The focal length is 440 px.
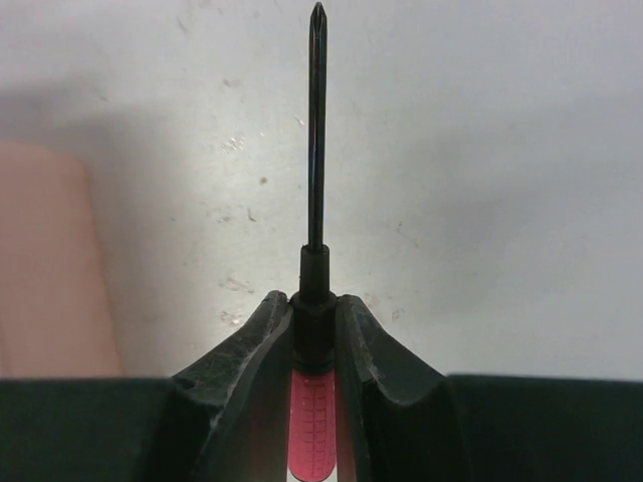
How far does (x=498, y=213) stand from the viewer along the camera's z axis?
318mm

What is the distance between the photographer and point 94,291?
12.87 inches

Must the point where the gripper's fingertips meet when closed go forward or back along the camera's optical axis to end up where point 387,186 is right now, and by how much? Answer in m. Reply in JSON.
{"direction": "forward", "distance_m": 0.169}

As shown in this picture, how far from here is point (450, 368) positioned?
0.344 meters

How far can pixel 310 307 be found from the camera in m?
0.129

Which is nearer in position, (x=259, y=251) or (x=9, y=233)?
(x=9, y=233)

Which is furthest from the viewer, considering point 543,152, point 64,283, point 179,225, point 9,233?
point 179,225

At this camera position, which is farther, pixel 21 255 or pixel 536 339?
pixel 536 339

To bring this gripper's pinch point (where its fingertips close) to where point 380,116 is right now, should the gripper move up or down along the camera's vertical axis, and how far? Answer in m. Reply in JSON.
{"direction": "up", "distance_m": 0.106}

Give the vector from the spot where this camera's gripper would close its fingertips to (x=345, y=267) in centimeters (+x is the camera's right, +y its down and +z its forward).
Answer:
(2.1, 0.2, 18.3)

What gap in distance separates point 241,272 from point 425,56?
20.6 centimetres

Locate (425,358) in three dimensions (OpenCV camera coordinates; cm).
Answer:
(8.2, 9.3, 34.4)

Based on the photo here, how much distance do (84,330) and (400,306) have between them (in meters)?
0.230

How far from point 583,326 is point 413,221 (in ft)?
0.510

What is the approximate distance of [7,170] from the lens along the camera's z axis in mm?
237

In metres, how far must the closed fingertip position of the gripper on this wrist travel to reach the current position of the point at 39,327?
0.192

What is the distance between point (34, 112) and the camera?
32.3 cm

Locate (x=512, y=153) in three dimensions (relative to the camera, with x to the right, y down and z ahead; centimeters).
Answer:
(13.6, -6.3, 30.9)

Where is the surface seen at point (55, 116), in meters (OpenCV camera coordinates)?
(-0.199, -0.093, 0.323)

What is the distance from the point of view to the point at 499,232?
1.052ft

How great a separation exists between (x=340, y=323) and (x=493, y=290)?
25.7cm

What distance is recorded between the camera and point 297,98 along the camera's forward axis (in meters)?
0.310

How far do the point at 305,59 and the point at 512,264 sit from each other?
21.2 centimetres

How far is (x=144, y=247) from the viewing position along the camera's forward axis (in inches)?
13.37

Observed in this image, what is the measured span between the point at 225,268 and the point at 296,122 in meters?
0.124

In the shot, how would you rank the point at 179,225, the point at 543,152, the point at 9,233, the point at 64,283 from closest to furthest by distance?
the point at 9,233
the point at 64,283
the point at 543,152
the point at 179,225

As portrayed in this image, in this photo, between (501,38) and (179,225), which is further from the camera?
(179,225)
